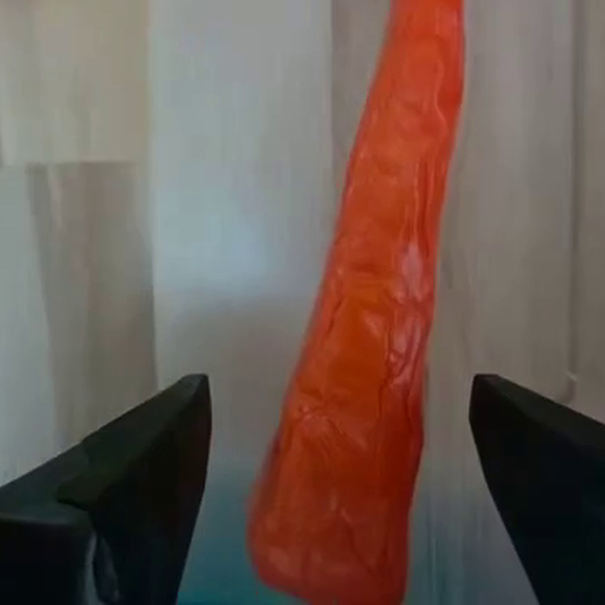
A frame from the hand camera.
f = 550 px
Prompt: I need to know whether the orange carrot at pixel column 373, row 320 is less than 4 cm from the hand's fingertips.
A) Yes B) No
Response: A

